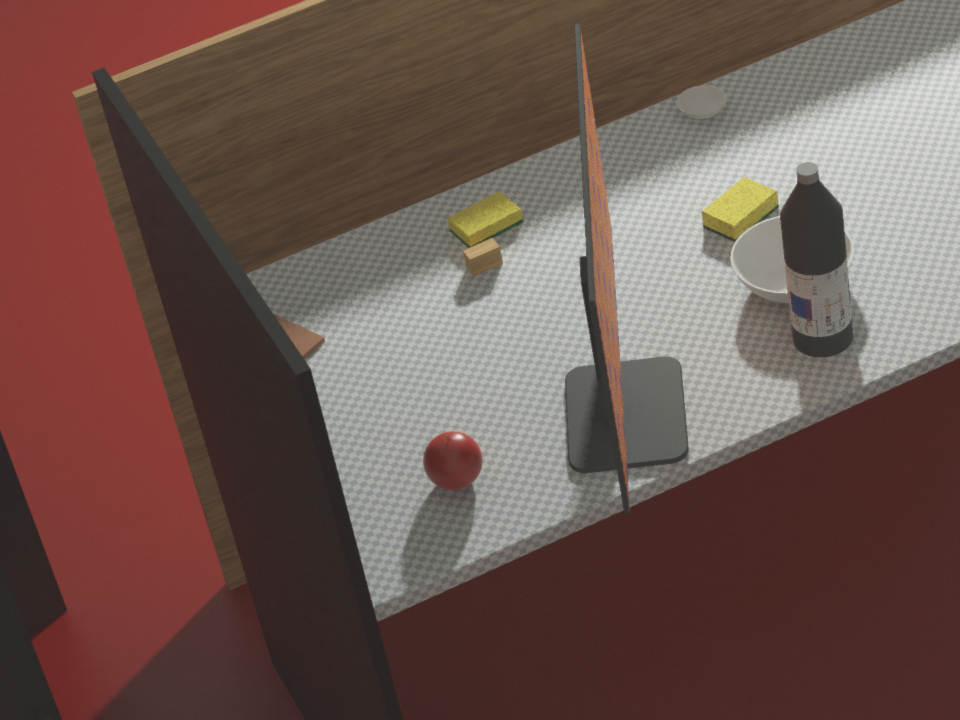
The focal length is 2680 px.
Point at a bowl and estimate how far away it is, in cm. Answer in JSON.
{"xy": [701, 101], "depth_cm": 436.2}
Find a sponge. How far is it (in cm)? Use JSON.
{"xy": [740, 209], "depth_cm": 409.3}
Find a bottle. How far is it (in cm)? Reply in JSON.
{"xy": [816, 267], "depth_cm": 375.3}
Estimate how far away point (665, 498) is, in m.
4.90
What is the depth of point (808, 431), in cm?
497.1
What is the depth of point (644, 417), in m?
3.81
